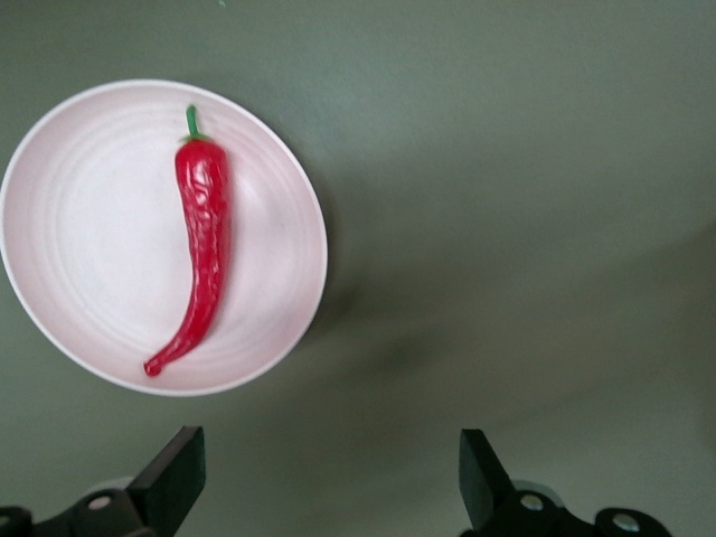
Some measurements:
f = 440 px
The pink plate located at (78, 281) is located twenty-two centimetres from the end effector's fingertips.
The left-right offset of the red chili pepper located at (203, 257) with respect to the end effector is nine centimetres to the left.
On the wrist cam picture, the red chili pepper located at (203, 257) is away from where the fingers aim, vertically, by six centimetres up.
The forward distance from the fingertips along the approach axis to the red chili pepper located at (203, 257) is eleven centimetres.
